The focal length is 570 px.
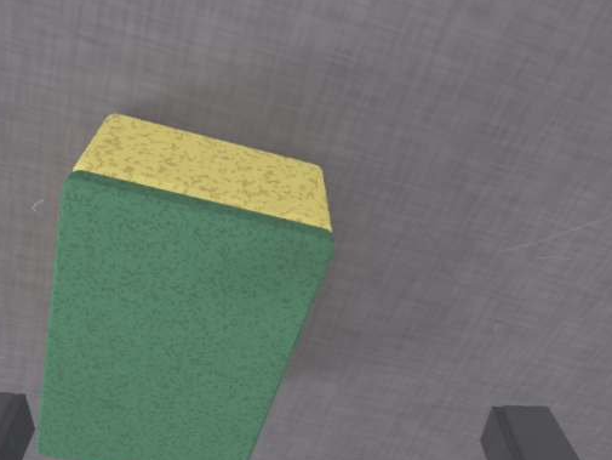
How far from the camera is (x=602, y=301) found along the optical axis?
0.181 meters

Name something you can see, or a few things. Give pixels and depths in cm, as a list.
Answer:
- sponge [177,299]: 12.5 cm

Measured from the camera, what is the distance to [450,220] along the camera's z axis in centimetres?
16.2

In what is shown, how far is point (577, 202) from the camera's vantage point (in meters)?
0.161

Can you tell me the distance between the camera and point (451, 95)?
0.142 meters

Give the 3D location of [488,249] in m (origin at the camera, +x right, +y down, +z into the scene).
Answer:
(0.052, 0.006, 0.168)

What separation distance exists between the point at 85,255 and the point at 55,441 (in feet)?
0.202

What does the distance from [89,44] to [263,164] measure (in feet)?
0.161

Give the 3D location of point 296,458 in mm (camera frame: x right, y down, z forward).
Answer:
(-4, 85, 215)

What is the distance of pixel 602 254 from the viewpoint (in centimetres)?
17.1

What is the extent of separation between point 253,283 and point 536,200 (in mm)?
85

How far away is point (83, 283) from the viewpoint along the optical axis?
12.1cm

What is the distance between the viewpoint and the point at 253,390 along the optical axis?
0.141 metres

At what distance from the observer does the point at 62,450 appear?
0.150m
